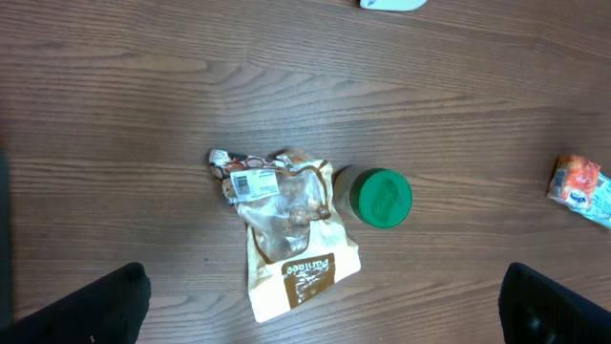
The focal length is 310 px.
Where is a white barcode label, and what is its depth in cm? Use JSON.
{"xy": [255, 182], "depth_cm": 34.6}
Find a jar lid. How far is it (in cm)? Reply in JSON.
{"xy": [380, 192], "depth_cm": 34.2}
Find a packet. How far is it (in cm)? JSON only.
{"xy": [302, 251], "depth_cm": 37.0}
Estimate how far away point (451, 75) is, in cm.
44.4
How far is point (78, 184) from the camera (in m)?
0.342
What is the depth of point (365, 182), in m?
0.337
